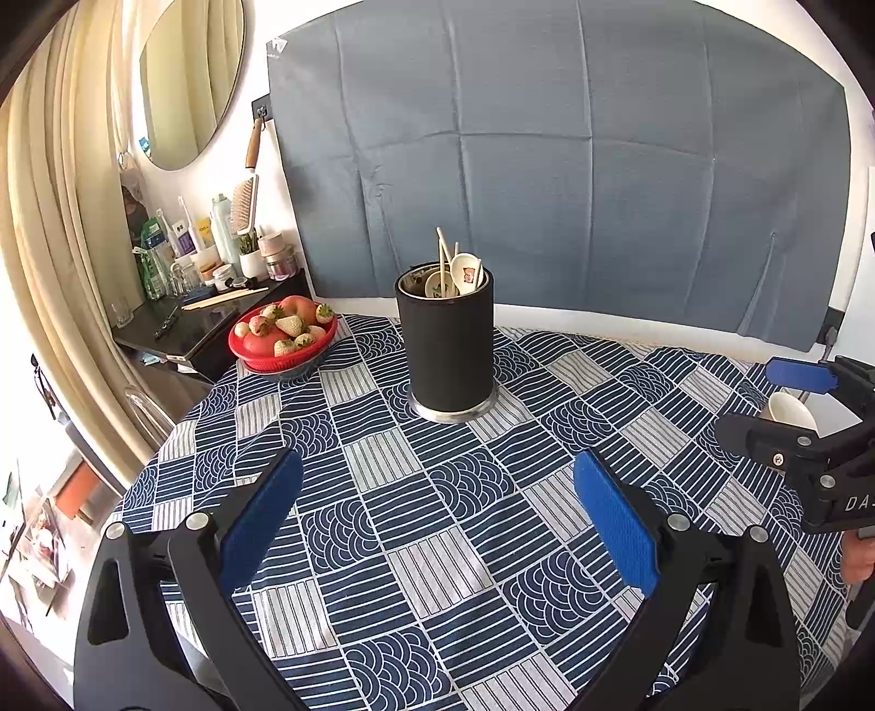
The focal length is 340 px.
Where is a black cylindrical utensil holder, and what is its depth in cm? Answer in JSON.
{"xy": [448, 334], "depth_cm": 33.9}
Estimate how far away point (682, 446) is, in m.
0.320
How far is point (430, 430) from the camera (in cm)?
39.7
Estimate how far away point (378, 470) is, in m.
0.352
